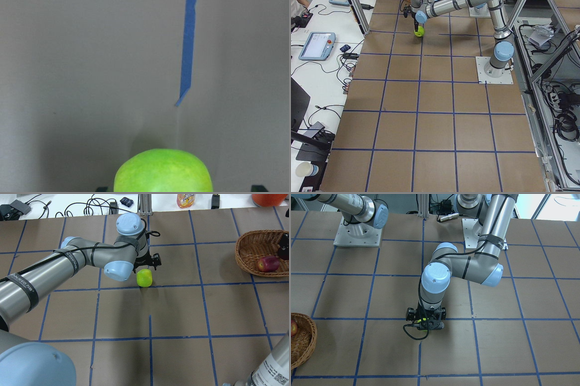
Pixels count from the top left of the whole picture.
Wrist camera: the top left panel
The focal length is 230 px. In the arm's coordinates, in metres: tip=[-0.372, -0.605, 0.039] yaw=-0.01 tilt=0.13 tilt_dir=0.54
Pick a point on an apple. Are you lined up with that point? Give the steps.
Apple: pixel (164, 187)
Where the gripper would land: (178, 190)
Error right in the image ≈ -0.010 m
Error up in the image ≈ 0.006 m
Image right, in the arm's axes = (cos(yaw), sin(yaw)) = (cos(-0.01), sin(-0.01)) = (1.000, -0.010)
Image up, in the arm's axes = (-sin(yaw), cos(yaw)) = (0.010, 1.000)
Move = error right × image right + error up × image up = -0.010 × (1.000, -0.010) + 0.006 × (0.010, 1.000) = (-0.010, 0.006) m
Target = tip + move = (-0.372, -0.605) + (-0.010, 0.006) = (-0.382, -0.599) m
Length of the move = √((-0.010)² + 0.006²) = 0.012 m
Lined up (within 0.02 m)? 0.012 < 0.02, so yes
